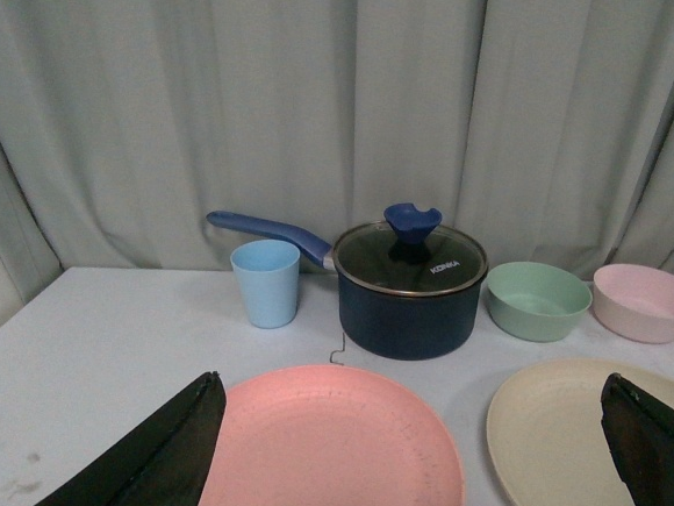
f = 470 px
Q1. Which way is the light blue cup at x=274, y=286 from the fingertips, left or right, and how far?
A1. Left: 0.102 m

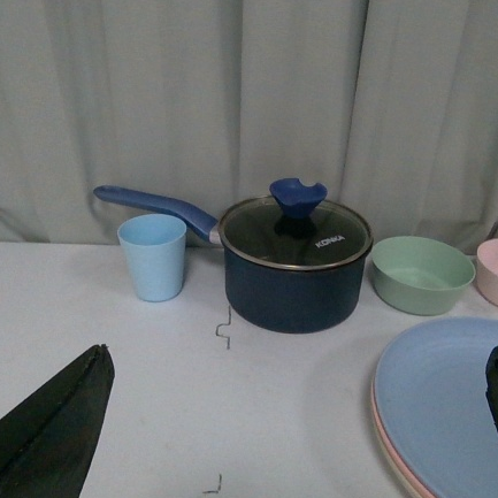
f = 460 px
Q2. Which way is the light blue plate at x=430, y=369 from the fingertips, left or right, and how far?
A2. Right: 0.169 m

